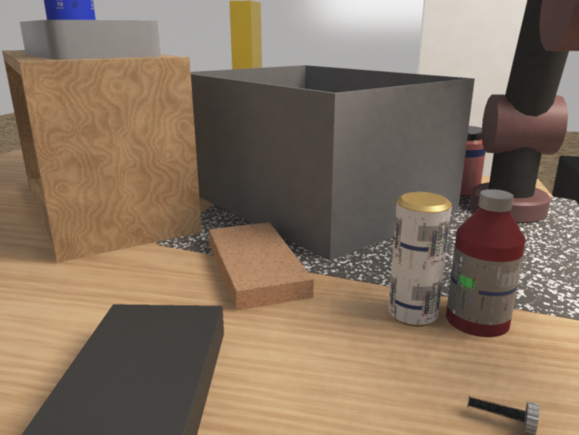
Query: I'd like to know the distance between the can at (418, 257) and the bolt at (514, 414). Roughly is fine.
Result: ~16 cm
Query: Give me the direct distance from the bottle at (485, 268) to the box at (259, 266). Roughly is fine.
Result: ~26 cm
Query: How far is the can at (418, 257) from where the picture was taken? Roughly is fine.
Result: ~49 cm
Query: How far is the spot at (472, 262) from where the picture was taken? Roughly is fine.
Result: ~48 cm
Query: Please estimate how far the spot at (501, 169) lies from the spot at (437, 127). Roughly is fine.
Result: ~15 cm
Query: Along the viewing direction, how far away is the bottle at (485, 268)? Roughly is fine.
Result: ~48 cm
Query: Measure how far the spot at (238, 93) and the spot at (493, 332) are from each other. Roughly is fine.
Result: ~48 cm
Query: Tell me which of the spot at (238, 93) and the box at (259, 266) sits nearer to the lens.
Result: The box at (259, 266)
